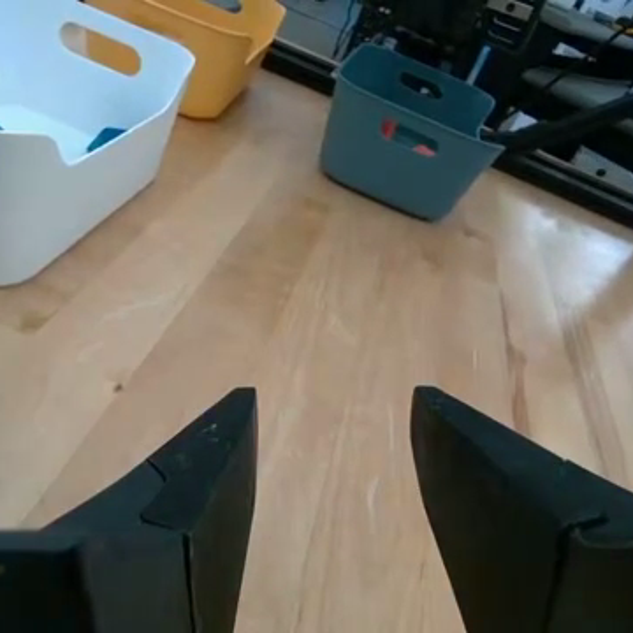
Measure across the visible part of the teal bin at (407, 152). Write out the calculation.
Physical size ≈ 12.9 cm
Opposite edges: (332, 102), (485, 169)
Size in the image = √((485 − 332)² + (169 − 102)²) = 167 px
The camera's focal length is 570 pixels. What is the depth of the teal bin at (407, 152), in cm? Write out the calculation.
Distance from the camera = focal length × physical size ÷ size in the image = 570 × 12.9 ÷ 167 = 44.0 cm
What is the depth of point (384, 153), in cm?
44.3
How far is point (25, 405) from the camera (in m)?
0.216
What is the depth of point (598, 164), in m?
0.844
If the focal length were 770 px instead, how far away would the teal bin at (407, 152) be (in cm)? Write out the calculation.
Distance from the camera = focal length × physical size ÷ size in the image = 770 × 12.9 ÷ 167 = 59.5 cm
